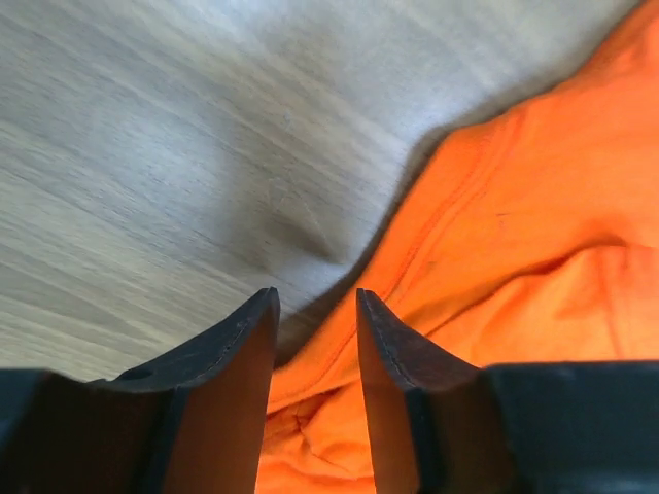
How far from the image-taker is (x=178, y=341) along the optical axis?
0.171 meters

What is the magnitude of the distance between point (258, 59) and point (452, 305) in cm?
12.3

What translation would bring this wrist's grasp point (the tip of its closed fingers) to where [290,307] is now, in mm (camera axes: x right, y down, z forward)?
(-12, 7, 20)

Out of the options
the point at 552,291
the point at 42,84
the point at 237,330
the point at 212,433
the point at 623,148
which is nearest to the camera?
the point at 212,433

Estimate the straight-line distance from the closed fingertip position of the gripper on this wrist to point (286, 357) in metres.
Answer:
0.046

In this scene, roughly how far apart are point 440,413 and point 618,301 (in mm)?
181

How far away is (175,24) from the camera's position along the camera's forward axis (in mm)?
122

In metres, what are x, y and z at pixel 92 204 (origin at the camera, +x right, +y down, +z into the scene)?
(-0.085, -0.017, 0.142)

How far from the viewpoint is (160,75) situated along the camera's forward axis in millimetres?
127

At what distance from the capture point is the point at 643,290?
0.599 feet

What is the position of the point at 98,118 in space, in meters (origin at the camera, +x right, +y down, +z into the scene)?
(-0.077, -0.044, 0.130)

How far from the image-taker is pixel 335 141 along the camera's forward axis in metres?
0.143

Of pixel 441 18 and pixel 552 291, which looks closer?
pixel 441 18

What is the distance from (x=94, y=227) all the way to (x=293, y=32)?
9.8 cm

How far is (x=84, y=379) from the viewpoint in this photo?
0.173 m

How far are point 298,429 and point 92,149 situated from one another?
140 millimetres

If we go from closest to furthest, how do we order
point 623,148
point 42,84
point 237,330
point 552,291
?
1. point 237,330
2. point 42,84
3. point 623,148
4. point 552,291

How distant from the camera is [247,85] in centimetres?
13.2

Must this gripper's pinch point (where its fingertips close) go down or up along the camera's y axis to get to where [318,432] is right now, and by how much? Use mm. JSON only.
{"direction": "down", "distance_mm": 64}

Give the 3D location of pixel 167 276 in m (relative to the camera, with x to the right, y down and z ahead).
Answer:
(-0.065, 0.009, 0.157)

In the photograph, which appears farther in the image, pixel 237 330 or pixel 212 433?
pixel 237 330

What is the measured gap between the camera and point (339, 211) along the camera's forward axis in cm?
15.4

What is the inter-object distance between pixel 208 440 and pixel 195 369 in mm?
14

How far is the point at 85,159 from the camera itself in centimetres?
13.5

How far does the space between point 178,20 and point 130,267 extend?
0.088 meters

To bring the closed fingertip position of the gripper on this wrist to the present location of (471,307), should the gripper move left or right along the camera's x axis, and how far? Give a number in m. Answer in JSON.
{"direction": "right", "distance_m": 0.066}

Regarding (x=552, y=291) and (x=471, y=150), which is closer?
(x=471, y=150)
